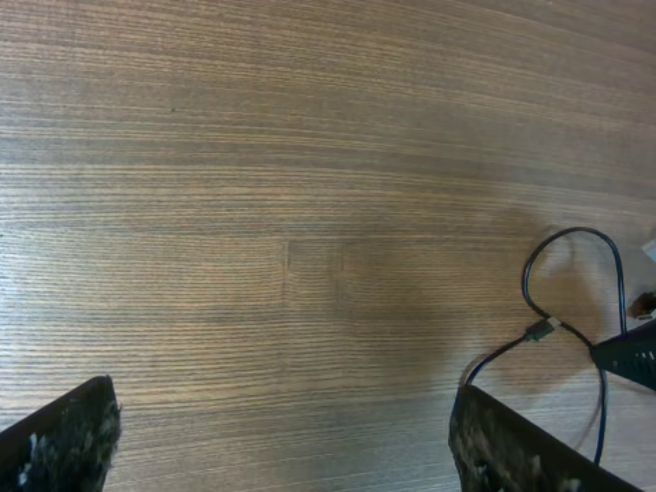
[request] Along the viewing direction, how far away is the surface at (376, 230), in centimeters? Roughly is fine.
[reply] About 30 cm from the camera.
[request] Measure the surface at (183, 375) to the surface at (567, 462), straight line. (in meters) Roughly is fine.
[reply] I get 0.22 m.
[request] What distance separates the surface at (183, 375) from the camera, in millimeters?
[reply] About 249 mm from the camera.
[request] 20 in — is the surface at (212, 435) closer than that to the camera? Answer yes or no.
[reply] yes
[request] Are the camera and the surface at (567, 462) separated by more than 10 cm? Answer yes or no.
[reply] no
